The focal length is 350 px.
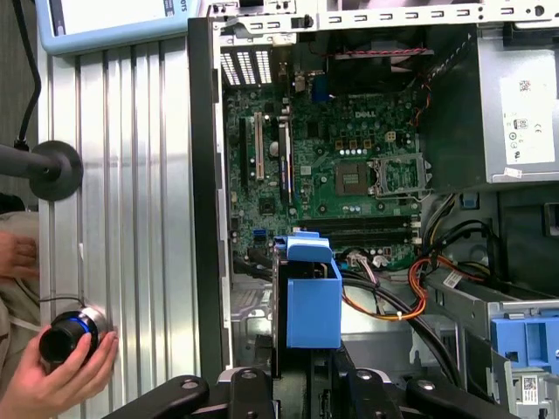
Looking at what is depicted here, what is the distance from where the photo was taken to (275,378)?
0.129m

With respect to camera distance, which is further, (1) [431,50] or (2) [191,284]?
(2) [191,284]

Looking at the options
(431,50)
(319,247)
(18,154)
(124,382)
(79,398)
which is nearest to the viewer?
(319,247)

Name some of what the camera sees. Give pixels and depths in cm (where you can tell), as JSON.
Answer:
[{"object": "disk", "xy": [314, 296], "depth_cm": 12.1}, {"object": "blue ring", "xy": [85, 325]}]

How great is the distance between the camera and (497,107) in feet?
1.000

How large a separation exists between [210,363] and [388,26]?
1.067ft

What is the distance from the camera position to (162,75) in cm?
47.6

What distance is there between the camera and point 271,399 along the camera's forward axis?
94 millimetres

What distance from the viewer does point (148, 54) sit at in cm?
47.7

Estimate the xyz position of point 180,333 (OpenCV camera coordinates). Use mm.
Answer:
(-134, 163, 464)

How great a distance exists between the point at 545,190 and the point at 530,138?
96 mm

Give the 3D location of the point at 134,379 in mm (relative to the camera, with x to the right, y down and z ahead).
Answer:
(-199, 226, 467)

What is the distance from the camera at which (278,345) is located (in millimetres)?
128

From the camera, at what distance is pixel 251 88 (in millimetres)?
452

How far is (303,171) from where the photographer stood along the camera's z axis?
0.446 metres

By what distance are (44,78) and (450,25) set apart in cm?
51.3

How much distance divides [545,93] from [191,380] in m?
0.365
